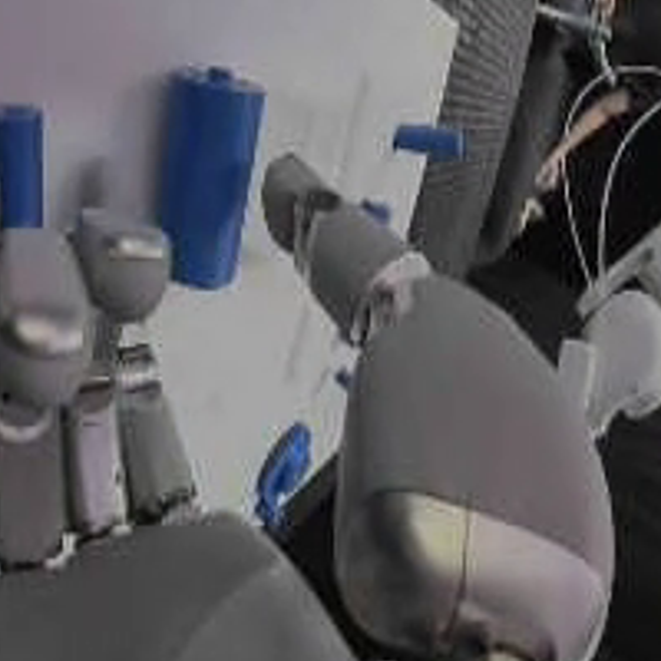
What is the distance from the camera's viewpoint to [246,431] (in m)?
0.298

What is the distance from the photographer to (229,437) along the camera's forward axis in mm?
282

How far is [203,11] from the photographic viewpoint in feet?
0.451

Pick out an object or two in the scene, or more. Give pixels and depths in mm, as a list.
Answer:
- thick blue cylinder [209, 170]: 135 mm

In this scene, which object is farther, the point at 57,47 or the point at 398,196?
the point at 398,196

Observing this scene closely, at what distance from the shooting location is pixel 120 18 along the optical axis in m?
0.112

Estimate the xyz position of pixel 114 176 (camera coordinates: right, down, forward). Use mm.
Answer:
(-72, -42, 134)

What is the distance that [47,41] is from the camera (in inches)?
3.74

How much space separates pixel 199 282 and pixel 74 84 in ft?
0.226

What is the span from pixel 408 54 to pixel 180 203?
0.214 m

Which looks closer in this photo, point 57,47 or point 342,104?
point 57,47

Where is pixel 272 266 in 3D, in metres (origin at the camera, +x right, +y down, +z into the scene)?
(-0.031, -0.028, 0.240)

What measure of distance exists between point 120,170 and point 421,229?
373 millimetres

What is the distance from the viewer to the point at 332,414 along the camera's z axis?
17.47 inches

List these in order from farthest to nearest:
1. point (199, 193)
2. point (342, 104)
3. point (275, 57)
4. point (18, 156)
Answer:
point (342, 104)
point (275, 57)
point (199, 193)
point (18, 156)

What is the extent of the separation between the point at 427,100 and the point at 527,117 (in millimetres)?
1305

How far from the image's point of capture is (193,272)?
0.148m

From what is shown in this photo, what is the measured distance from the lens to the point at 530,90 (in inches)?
54.45
